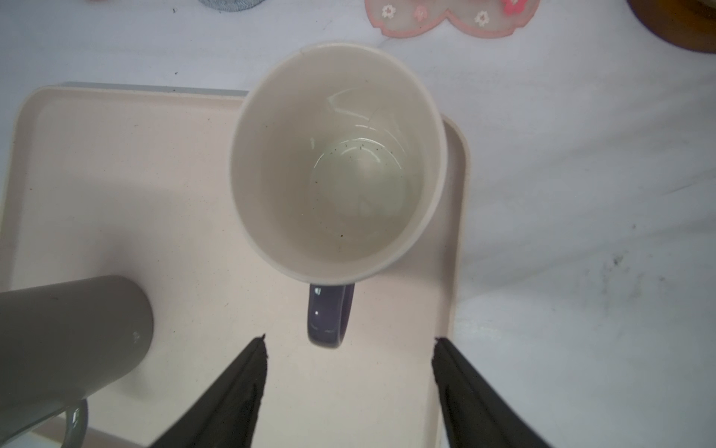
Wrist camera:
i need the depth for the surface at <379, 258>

9.5 centimetres

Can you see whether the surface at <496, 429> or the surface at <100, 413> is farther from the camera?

the surface at <100, 413>

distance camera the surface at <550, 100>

16.5 centimetres

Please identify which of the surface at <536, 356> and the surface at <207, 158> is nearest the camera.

the surface at <536, 356>

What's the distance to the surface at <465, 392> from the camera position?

7.1 centimetres

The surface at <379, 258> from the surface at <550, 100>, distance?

16.4 centimetres

